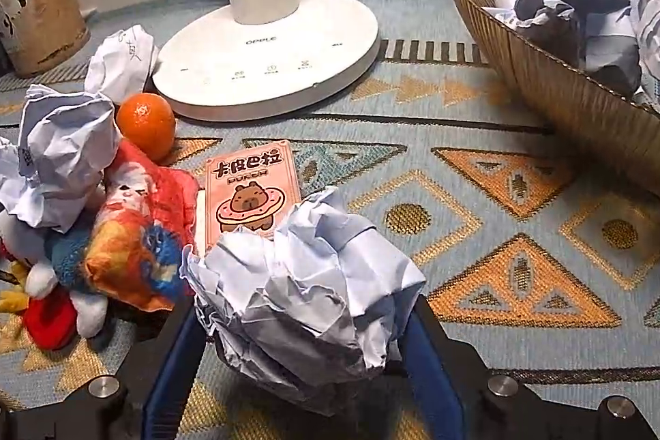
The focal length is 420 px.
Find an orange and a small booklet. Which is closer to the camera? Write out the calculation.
Orange: pixel (146, 120), depth ≈ 20.9 cm
Small booklet: pixel (252, 187), depth ≈ 17.5 cm
Comparison: 17.5 < 20.9
Closer: small booklet
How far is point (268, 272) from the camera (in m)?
0.102
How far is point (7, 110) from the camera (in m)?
0.333
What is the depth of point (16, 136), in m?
0.293
